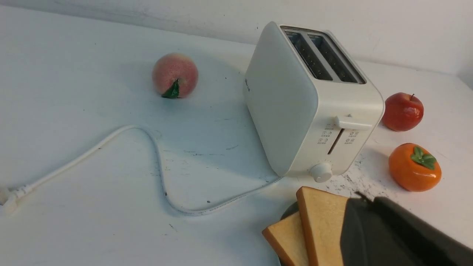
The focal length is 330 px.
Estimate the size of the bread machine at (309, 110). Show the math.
Actual span ≈ 24.7 cm
Edges: (256, 45), (352, 163)
Span in pixels = sqrt((352 - 256)^2 + (163 - 45)^2) = 152 px
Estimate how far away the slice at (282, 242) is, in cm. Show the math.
Actual span ≈ 4.5 cm
Edges: (270, 245), (304, 238)
Span in pixels = sqrt((304 - 270)^2 + (245 - 238)^2) = 35 px
Depth = focal length * actual span / span in pixels = 330 * 4.5 / 35 = 42.4 cm
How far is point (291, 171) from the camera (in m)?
0.491
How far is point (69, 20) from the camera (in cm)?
68.1
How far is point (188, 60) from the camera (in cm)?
57.1
